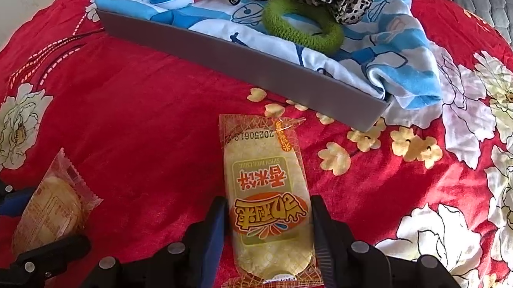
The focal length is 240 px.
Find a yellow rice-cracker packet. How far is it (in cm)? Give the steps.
Pixel: (268, 196)
Edge pixels: (229, 207), (310, 206)
Size in the image = √((310 − 229)² + (207 − 206)²) = 81 px
Actual size ≈ 3.8 cm
Depth = focal length × actual size / size in the image = 240 × 3.8 / 81 = 11.3 cm
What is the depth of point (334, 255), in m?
0.07
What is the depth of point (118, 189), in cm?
13.2
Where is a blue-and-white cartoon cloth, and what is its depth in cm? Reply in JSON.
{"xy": [384, 56], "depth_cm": 14.3}
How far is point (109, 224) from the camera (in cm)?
12.0
